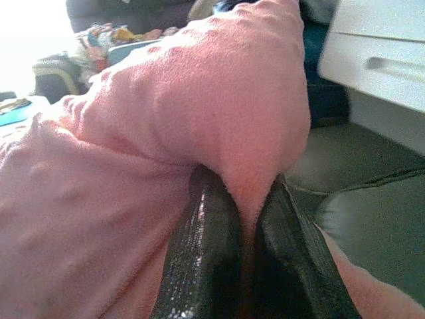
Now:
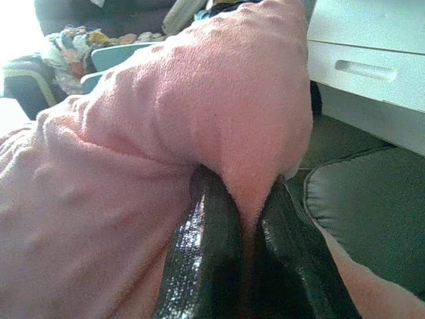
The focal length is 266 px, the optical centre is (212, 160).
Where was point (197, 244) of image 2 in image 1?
moved
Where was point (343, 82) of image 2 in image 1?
[376, 85]
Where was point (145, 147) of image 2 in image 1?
moved
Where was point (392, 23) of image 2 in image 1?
out of view
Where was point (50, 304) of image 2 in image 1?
moved
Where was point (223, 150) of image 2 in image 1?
moved
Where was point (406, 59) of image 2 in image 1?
out of view
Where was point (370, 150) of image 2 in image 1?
[409, 173]
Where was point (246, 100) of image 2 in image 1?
moved
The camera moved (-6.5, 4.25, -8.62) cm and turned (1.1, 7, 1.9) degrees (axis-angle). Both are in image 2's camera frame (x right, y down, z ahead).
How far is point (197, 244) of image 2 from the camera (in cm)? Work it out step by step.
Match in image 1: it moved, so can't triangulate
Depth by eye: about 5.9 cm
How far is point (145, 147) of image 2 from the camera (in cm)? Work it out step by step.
Match in image 1: it moved, so can't triangulate
Depth by eye: about 9.8 cm
